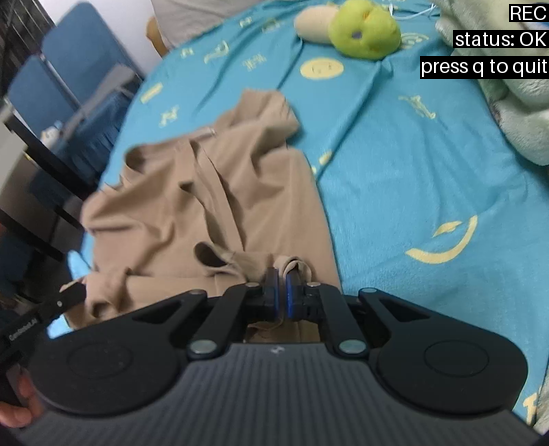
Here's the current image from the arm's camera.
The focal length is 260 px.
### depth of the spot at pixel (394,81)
Roughly 29 centimetres.

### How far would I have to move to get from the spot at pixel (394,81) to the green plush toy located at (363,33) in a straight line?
It's about 10 centimetres.

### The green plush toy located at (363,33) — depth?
That's 30 centimetres.

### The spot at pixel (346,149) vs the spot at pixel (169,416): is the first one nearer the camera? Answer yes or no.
No

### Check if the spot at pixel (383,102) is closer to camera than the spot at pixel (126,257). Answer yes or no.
No

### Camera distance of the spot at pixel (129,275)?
It's roughly 19 centimetres from the lens.

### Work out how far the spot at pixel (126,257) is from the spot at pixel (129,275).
Somewhere around 3 centimetres.

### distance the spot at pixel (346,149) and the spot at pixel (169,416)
Best guess: 24 centimetres.

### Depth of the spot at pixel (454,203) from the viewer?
It's about 18 centimetres away.

